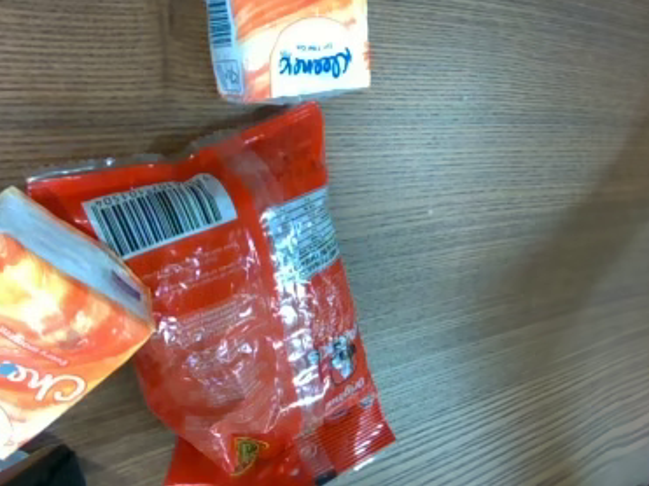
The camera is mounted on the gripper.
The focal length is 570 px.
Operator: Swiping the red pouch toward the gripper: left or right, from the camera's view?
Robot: right
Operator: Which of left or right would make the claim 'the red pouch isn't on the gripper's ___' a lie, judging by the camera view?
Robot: left
